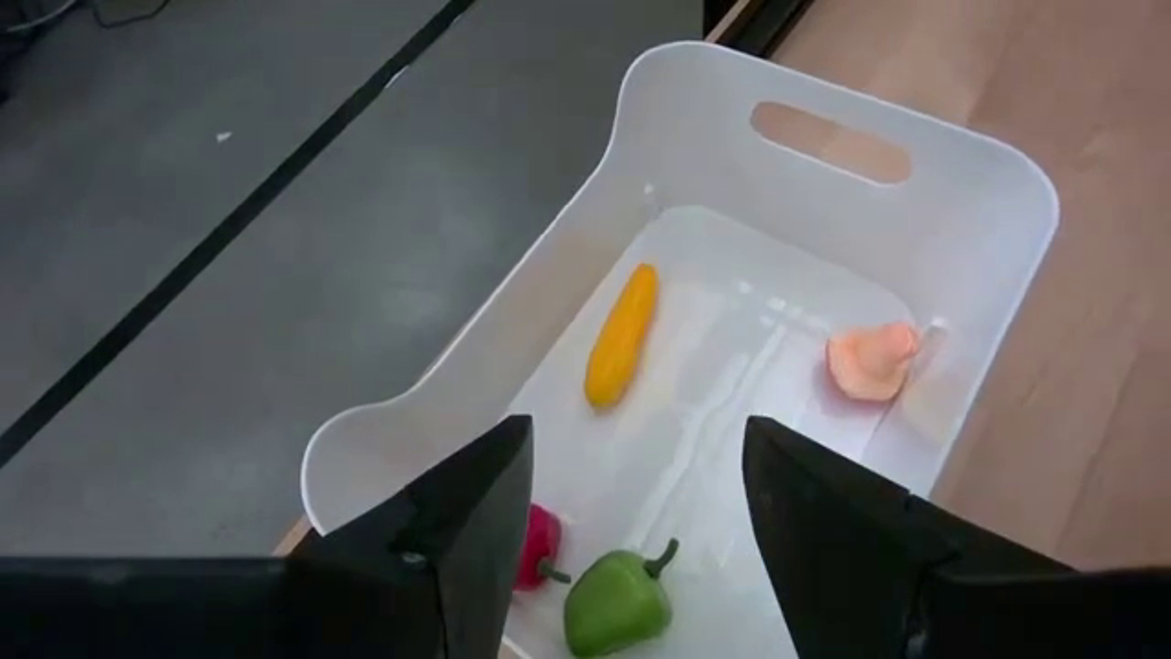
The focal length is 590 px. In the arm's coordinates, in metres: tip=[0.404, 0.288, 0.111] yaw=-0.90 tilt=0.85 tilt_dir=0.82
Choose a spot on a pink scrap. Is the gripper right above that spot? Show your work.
Pink scrap: at (871, 359)
Going straight down, the gripper lands at: (674, 540)
Offset right in the picture ≈ 0.074 m
Offset up in the picture ≈ 0.055 m
Picture right, in the arm's axes = (cos(yaw), sin(yaw)) = (cos(-0.90), sin(-0.90)) = (0.622, -0.783)
Picture up, in the arm's axes = (-sin(yaw), cos(yaw)) = (0.783, 0.622)
Move = offset right × picture right + offset up × picture up = 0.074 × (0.622, -0.783) + 0.055 × (0.783, 0.622) = (0.089, -0.024) m
Target = tip + move = (0.404, 0.288) + (0.089, -0.024) = (0.493, 0.264) m
Distance to move = √(0.089² + (-0.024)²) = 0.092 m
Lined up (within 0.02 m)? 0.092 ≥ 0.02, so no
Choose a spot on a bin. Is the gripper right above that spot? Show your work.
Bin: at (952, 218)
Going straight down, the gripper lands at: (674, 540)
Offset right in the picture ≈ 0.100 m
Offset up in the picture ≈ 0.089 m
Picture right, in the arm's axes = (cos(yaw), sin(yaw)) = (cos(-0.90), sin(-0.90)) = (0.622, -0.783)
Picture up, in the arm's axes = (-sin(yaw), cos(yaw)) = (0.783, 0.622)
Move = offset right × picture right + offset up × picture up = 0.100 × (0.622, -0.783) + 0.089 × (0.783, 0.622) = (0.132, -0.023) m
Target = tip + move = (0.404, 0.288) + (0.132, -0.023) = (0.536, 0.265) m
Distance to move = √(0.132² + (-0.023)²) = 0.134 m
Lined up (within 0.02 m)? 0.134 ≥ 0.02, so no
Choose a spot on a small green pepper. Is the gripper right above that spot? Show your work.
Small green pepper: at (615, 599)
Going straight down, the gripper lands at: (674, 540)
Offset right in the picture ≈ -0.018 m
Offset up in the picture ≈ -0.021 m
Picture right, in the arm's axes = (cos(yaw), sin(yaw)) = (cos(-0.90), sin(-0.90)) = (0.622, -0.783)
Picture up, in the arm's axes = (-sin(yaw), cos(yaw)) = (0.783, 0.622)
Move = offset right × picture right + offset up × picture up = -0.018 × (0.622, -0.783) + (-0.021) × (0.783, 0.622) = (-0.028, 0.001) m
Target = tip + move = (0.404, 0.288) + (-0.028, 0.001) = (0.376, 0.289) m
Distance to move = √((-0.028)² + 0.001²) = 0.028 m
Lined up (within 0.02 m)? 0.028 ≥ 0.02, so no
